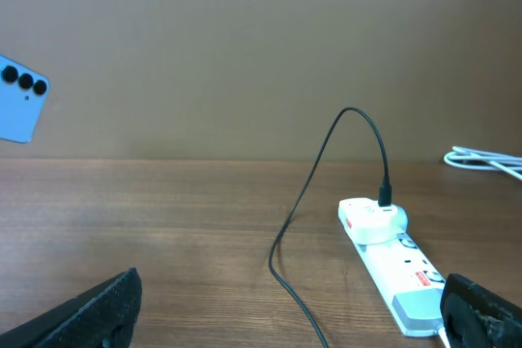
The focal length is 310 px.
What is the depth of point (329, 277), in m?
0.351
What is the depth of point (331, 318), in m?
0.302
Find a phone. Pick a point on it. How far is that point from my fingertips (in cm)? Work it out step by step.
Where the fingertips would meet: at (291, 288), depth ≈ 9.5 cm
Phone: at (16, 86), depth ≈ 27.0 cm
Ahead = object depth − fingertip depth = 27.0 − 9.5 = 17.5 cm
Right of the fingertips ≈ -23.8 cm
Down from the fingertips ≈ -11.0 cm
Distance = √(ahead² + right² + down²) = √(17.5² + (-23.8)² + (-11.0)²) = 31.5 cm
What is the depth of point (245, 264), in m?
0.369
